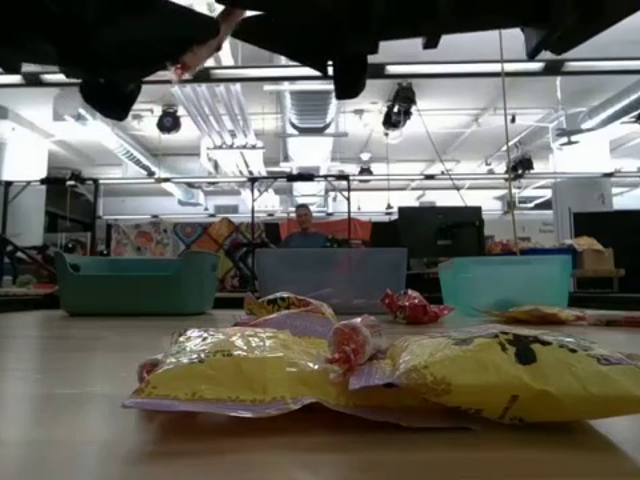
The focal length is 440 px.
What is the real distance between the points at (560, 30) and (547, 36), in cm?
0.9
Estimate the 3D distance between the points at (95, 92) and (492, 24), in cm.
28.8
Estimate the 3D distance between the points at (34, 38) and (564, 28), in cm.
32.7
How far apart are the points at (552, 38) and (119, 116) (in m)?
0.316
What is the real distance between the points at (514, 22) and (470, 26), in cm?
2.7
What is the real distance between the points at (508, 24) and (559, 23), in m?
0.033
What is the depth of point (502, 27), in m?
0.288
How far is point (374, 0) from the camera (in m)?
0.265
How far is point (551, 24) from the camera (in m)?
0.260
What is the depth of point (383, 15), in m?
0.276
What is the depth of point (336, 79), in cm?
35.1
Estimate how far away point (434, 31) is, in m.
0.291
